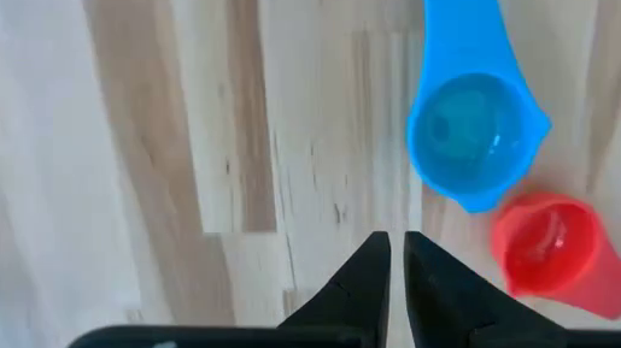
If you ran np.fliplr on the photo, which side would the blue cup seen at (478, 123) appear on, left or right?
Left.
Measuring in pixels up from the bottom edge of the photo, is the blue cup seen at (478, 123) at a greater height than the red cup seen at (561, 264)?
Yes.
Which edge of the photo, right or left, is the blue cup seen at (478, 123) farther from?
Left.
